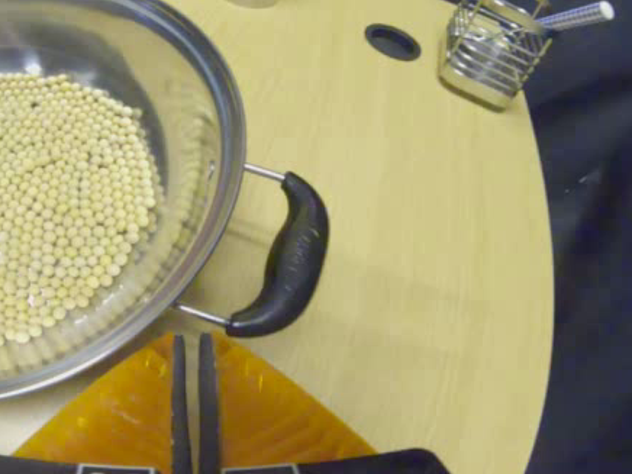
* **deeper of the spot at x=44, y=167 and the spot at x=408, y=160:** the spot at x=408, y=160
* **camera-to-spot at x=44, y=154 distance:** 0.201 m
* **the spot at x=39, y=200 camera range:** 0.191 m
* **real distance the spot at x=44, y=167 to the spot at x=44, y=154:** 0.009 m
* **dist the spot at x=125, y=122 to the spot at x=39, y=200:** 0.063 m
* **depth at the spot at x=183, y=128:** 0.199 m
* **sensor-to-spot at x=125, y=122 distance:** 0.217 m
